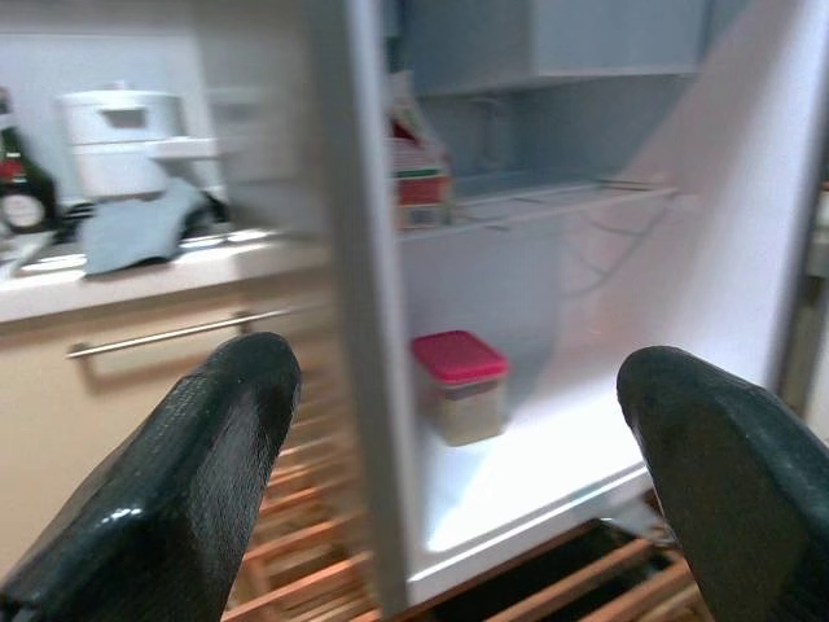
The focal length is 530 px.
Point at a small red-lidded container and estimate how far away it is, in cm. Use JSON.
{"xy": [464, 372], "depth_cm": 43.0}
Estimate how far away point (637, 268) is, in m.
0.556
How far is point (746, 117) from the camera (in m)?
0.430
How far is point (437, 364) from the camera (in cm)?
44.3
